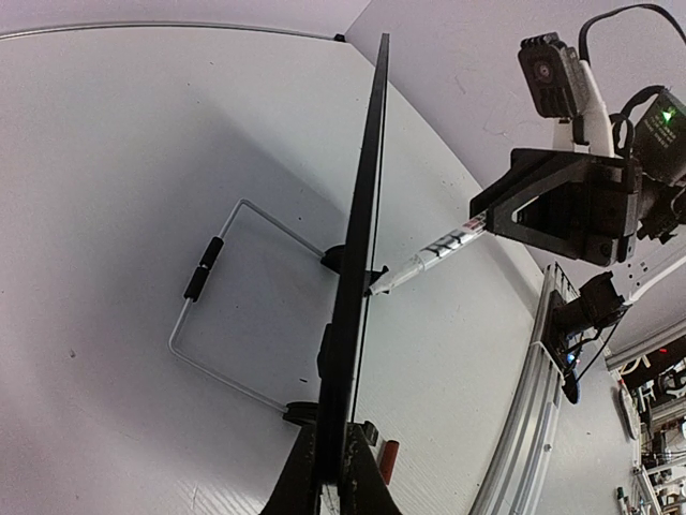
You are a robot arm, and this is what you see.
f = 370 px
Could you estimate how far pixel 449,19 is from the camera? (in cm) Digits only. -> 67
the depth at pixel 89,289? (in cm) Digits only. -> 21
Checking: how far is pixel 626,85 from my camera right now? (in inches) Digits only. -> 20
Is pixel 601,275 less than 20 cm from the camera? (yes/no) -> no
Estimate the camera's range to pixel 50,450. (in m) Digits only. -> 0.15
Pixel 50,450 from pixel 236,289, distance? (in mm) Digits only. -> 184
